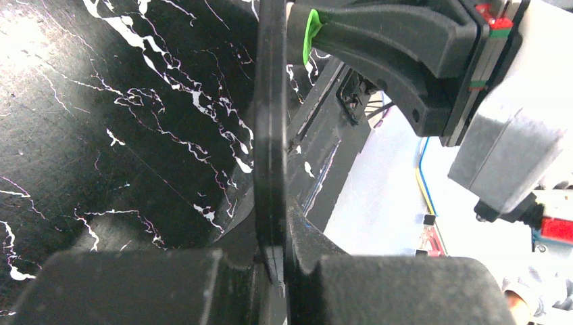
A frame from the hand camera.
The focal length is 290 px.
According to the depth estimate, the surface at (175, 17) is 10.0 inches from the camera.
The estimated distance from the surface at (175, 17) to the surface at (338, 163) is 11.7 inches.
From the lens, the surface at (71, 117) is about 7.7 inches away.
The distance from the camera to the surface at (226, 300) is 1.6 inches.
